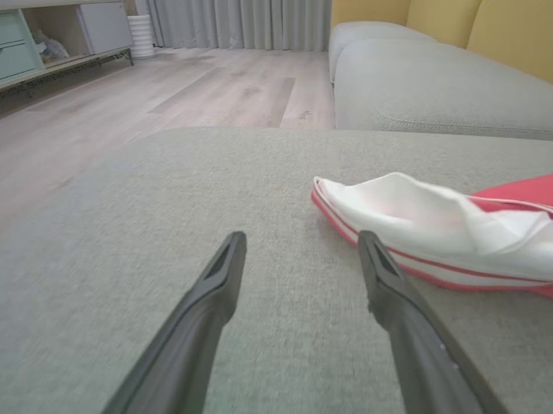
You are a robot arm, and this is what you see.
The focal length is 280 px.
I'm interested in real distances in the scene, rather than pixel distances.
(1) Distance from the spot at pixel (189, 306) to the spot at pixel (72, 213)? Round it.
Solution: 22 centimetres
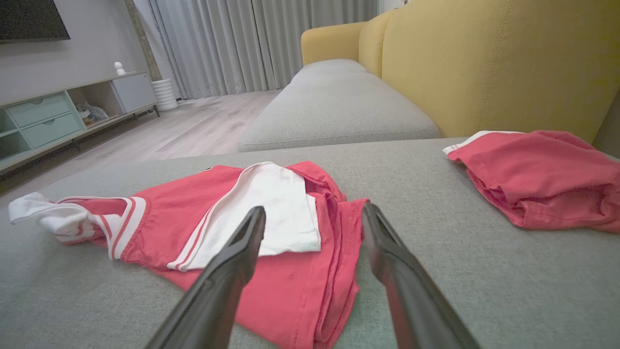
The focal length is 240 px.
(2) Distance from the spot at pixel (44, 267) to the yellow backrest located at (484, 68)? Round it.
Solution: 78 centimetres
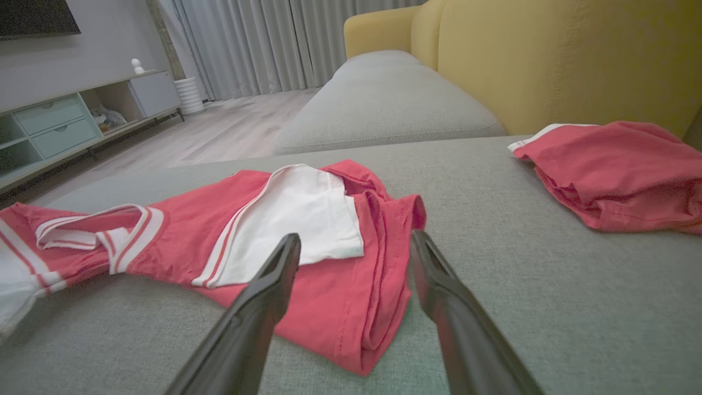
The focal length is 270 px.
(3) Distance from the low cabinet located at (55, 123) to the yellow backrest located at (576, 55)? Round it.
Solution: 263 centimetres
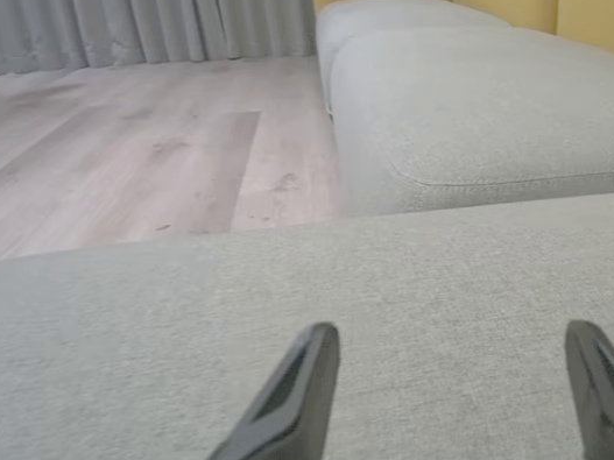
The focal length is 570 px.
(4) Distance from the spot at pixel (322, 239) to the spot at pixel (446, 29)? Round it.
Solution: 115 centimetres
